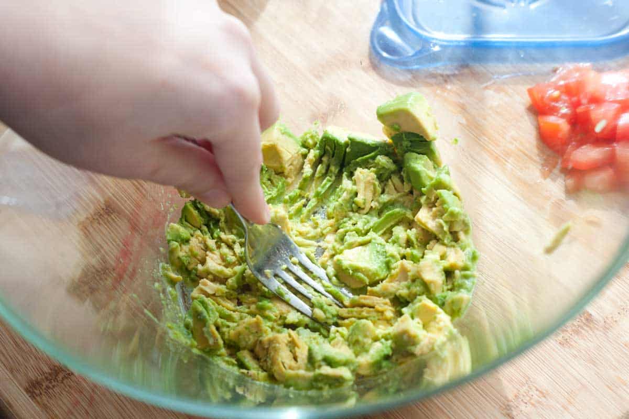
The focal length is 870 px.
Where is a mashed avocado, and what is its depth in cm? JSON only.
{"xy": [357, 249], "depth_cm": 39.9}
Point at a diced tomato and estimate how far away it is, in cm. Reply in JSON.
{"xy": [551, 101], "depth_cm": 40.7}
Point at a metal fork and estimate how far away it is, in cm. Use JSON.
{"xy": [279, 261], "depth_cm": 39.8}
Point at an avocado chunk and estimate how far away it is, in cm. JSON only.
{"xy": [409, 116], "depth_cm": 39.0}
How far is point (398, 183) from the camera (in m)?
0.413
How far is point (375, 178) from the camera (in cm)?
41.3
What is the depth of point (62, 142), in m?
0.282
